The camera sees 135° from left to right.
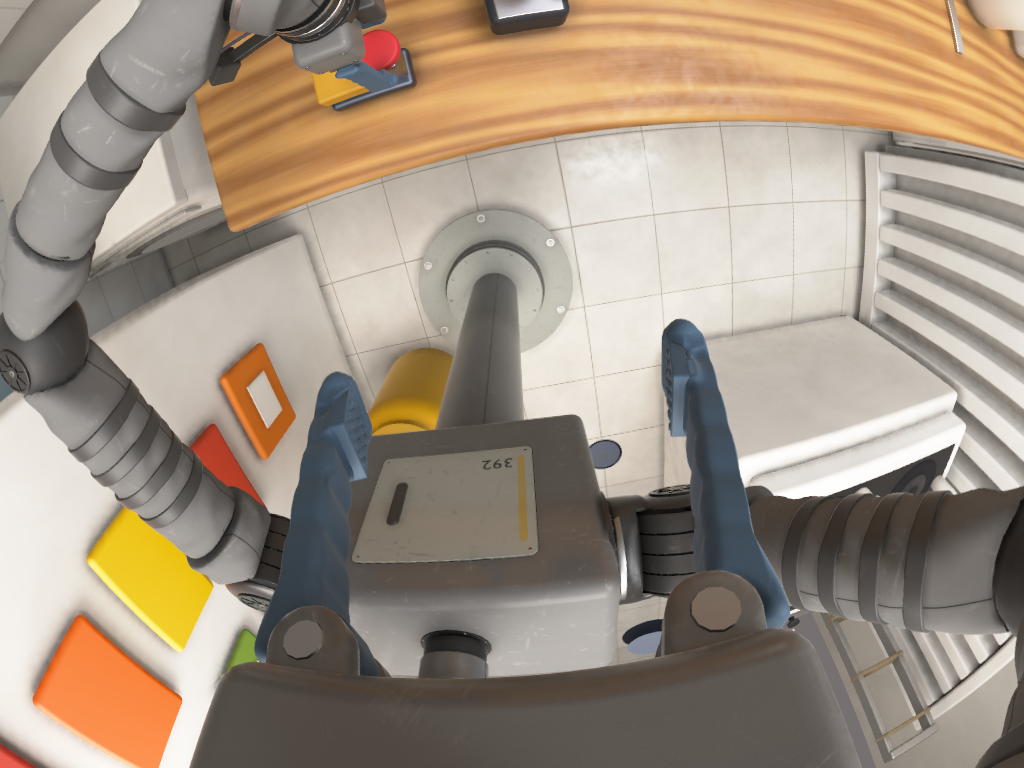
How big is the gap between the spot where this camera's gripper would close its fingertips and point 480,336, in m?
0.726

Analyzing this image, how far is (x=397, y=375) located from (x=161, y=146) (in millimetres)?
1047

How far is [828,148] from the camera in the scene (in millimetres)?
1209

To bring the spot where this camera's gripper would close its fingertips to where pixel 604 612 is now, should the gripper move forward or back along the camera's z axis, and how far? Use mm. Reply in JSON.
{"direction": "forward", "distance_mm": 160}

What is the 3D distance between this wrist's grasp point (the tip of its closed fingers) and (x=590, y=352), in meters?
1.508

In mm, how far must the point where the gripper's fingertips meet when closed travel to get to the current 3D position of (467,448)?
349

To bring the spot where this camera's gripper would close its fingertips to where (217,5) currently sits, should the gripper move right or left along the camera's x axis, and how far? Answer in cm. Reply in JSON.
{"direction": "left", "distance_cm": 14.7}

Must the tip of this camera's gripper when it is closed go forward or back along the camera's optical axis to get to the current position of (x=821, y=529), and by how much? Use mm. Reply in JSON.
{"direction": "forward", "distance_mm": 62}

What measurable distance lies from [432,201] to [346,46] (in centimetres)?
121.3

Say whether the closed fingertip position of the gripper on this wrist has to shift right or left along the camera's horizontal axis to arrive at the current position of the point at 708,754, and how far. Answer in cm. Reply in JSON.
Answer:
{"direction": "right", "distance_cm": 2.5}

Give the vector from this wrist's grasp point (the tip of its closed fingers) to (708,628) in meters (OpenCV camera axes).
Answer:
(0.033, 0.043, -0.119)

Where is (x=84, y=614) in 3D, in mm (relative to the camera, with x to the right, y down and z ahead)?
(-696, 375, 383)

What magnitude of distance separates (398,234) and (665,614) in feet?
5.023

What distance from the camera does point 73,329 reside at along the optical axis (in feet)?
0.724

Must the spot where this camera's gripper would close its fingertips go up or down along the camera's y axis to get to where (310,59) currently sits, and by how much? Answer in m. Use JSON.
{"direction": "up", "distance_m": 0.233}

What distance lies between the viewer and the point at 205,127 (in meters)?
0.474

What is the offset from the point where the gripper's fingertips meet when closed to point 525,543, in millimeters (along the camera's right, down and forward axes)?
(13, 146, 195)

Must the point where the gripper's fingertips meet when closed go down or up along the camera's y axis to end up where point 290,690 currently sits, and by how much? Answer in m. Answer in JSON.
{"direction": "down", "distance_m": 0.049}

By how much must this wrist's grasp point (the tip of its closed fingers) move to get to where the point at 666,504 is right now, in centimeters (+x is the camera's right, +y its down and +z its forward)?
(15.0, 11.8, 21.1)

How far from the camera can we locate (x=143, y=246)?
81.7 cm
